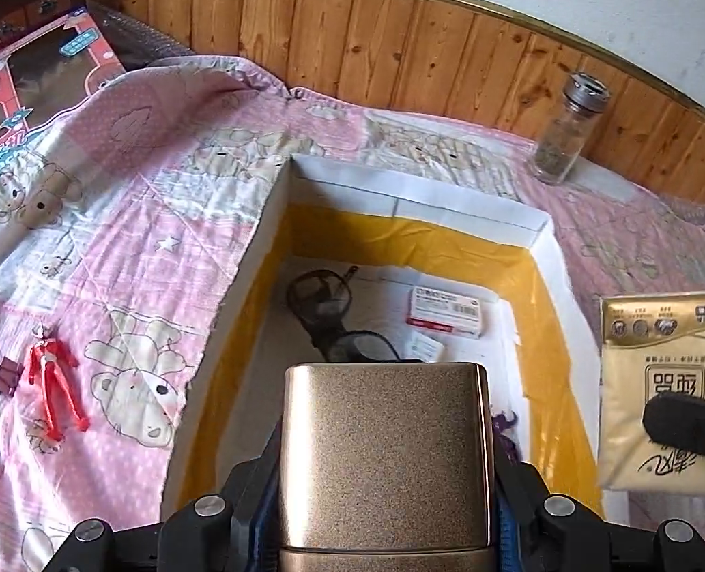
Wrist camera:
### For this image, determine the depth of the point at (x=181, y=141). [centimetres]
53.1 centimetres

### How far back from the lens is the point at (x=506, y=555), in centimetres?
6.7 centimetres

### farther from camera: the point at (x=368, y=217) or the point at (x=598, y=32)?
the point at (x=598, y=32)

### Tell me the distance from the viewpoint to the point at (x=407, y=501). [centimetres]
7.5 centimetres

